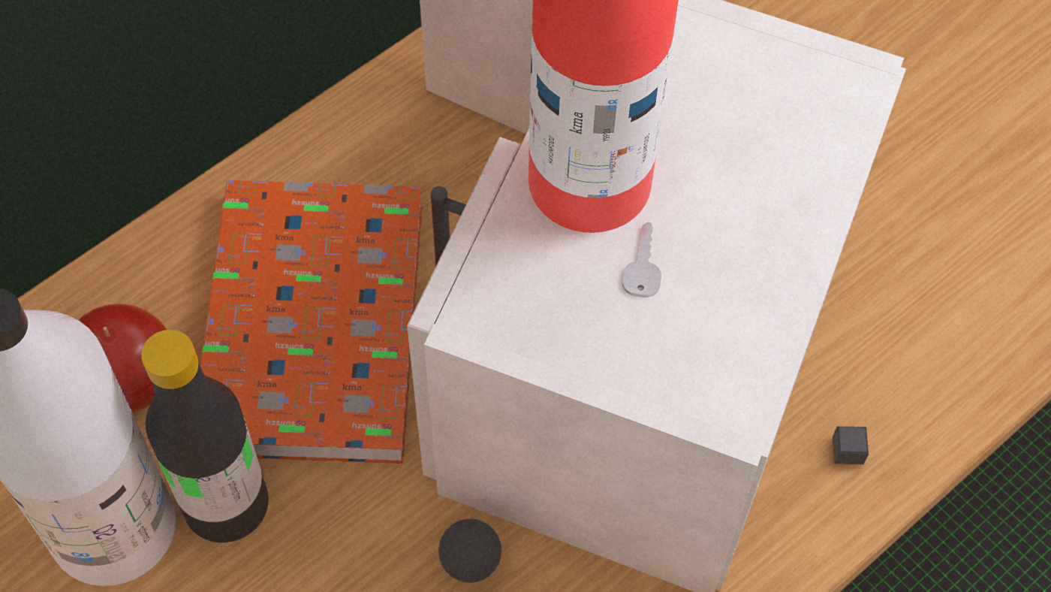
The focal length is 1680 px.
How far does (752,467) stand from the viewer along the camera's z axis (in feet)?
3.098

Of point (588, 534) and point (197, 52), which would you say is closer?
point (588, 534)

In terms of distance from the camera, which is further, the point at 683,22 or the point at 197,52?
the point at 197,52

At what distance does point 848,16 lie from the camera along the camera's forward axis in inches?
54.44

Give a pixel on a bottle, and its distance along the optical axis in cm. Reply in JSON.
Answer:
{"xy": [202, 442], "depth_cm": 102.6}

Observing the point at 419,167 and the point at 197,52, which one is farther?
the point at 197,52

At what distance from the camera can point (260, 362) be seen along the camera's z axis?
119.6cm

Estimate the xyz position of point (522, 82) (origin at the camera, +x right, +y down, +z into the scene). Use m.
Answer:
(-0.002, -0.161, 1.262)

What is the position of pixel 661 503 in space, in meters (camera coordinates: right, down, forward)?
(0.084, 0.128, 1.038)

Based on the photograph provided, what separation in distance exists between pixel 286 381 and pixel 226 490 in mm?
125

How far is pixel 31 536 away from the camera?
3.798ft

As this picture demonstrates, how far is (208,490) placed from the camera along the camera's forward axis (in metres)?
1.075

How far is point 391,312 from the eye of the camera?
1.216 metres

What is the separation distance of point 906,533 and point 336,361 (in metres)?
0.933

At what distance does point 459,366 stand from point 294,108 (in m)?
0.912

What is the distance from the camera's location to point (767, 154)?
3.416 feet

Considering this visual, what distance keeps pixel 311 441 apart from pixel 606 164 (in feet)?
1.121

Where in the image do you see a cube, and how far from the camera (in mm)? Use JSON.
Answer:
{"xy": [850, 445], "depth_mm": 1175}

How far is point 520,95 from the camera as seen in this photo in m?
1.277
